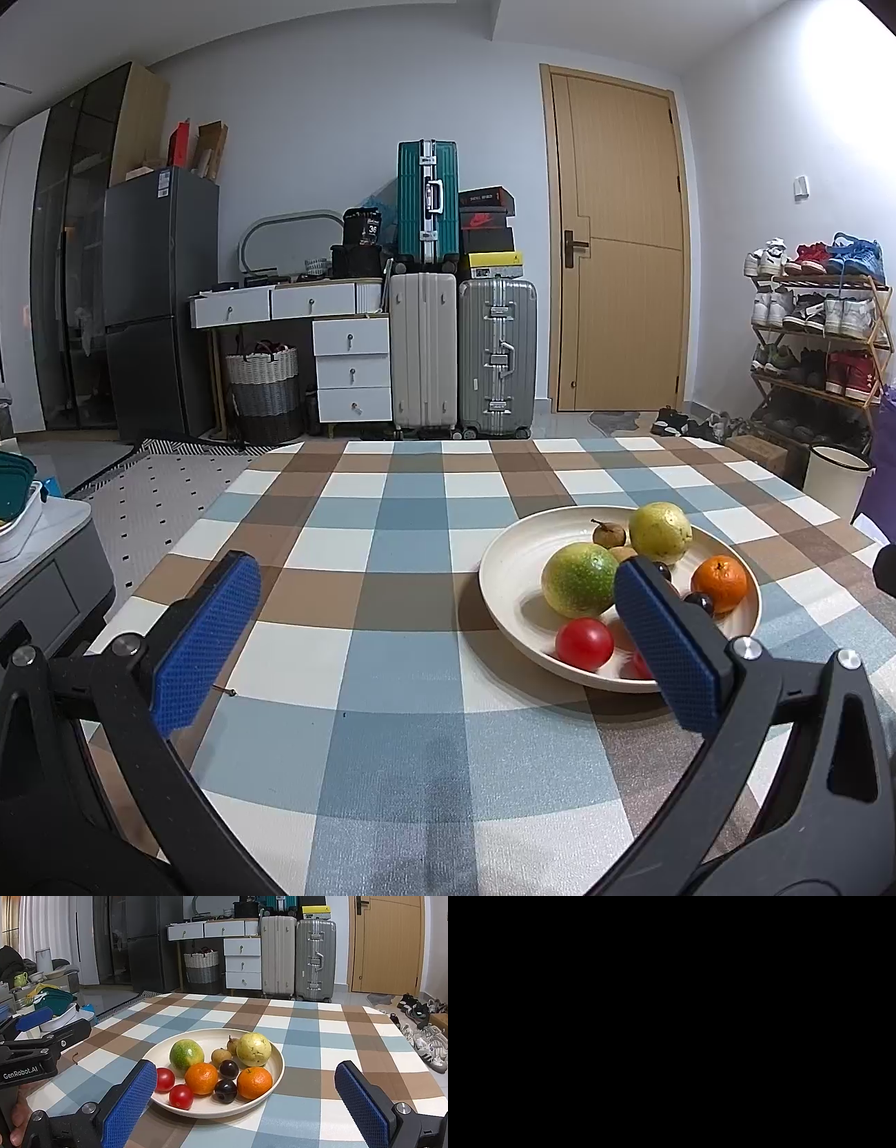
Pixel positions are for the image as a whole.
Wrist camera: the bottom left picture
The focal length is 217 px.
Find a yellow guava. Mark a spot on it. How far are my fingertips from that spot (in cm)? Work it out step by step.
Where the fingertips would meet: at (247, 1062), depth ≈ 12.9 cm
Yellow guava: at (254, 1049), depth ≈ 28.3 cm
Forward = object depth − fingertip depth = 28.3 − 12.9 = 15.4 cm
Right of the fingertips ≈ 0.9 cm
Down from the fingertips ≈ 2.6 cm
Straight-line distance = √(forward² + right² + down²) = √(15.4² + 0.9² + 2.6²) = 15.6 cm
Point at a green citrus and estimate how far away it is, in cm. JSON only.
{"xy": [187, 1053], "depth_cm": 26.4}
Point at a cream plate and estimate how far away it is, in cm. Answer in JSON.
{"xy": [271, 1050], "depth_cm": 31.3}
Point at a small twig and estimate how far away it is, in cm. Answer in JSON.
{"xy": [75, 1058], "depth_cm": 30.0}
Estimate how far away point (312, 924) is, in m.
1.678
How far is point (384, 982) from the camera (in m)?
2.098
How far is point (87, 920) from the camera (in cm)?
240.7
